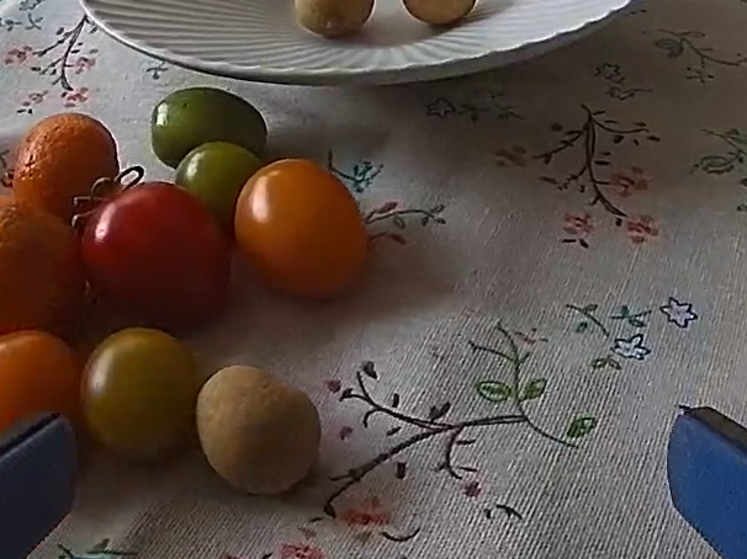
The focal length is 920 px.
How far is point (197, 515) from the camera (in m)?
0.183
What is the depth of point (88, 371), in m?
0.190
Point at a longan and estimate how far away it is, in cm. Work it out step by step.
Pixel: (258, 429)
Edges: (258, 368), (258, 495)
Apparent size = 495 - 368 = 127 px
Physical size ≈ 2.6 cm
Depth = focal length * physical size / apparent size = 920 * 2.6 / 127 = 18.8 cm
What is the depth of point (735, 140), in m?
0.260
